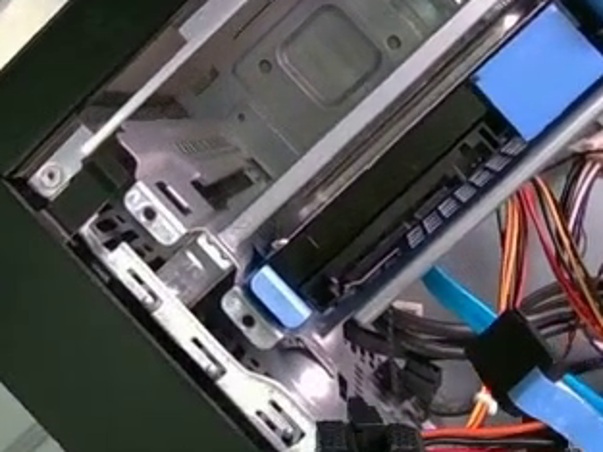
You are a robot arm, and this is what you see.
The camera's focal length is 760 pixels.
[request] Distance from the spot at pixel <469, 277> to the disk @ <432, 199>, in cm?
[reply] 16.1 centimeters
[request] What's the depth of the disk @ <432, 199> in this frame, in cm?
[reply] 18.8 centimeters
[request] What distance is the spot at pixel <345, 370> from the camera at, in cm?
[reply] 28.3 centimeters
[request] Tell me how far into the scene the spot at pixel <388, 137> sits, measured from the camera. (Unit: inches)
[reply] 7.5 inches
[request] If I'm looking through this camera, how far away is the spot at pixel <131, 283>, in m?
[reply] 0.182 meters
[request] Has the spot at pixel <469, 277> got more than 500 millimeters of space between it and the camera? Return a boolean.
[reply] false
